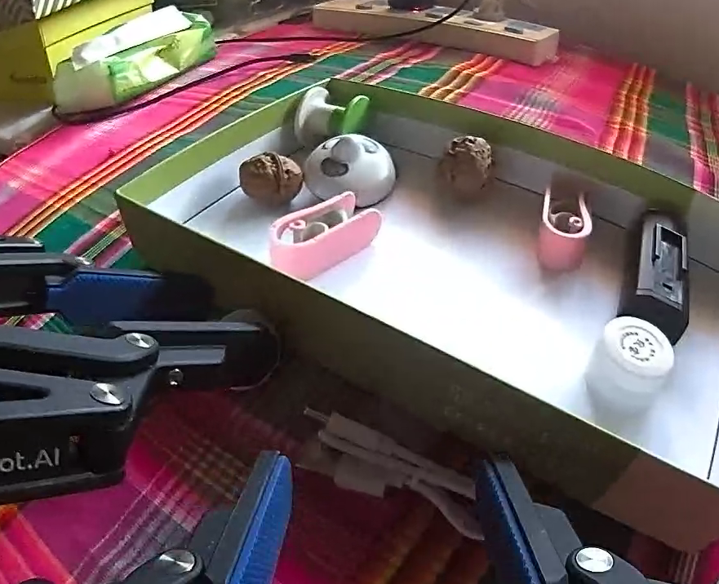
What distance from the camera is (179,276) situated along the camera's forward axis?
169mm

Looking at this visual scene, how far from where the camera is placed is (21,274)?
130mm

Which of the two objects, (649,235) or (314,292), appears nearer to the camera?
(314,292)

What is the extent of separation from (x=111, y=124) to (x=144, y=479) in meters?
0.302

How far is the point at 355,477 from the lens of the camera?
0.430ft

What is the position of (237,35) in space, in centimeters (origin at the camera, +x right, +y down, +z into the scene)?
(-13.8, -29.0, 50.2)

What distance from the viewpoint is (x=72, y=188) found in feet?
0.892

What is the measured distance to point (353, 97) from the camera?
259 mm

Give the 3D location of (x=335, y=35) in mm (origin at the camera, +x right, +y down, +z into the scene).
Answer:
(-27, -267, 473)

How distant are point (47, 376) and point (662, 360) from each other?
0.535 ft

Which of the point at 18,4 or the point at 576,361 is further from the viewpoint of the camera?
the point at 18,4

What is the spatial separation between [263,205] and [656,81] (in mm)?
417

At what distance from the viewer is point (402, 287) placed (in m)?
0.190

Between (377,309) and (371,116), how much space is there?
0.128 meters

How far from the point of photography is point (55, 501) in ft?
0.424

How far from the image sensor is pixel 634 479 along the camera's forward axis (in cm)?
10.5

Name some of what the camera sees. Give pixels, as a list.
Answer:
- folded white cable (383, 459)

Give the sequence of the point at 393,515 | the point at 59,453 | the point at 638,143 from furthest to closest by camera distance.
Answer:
1. the point at 638,143
2. the point at 393,515
3. the point at 59,453
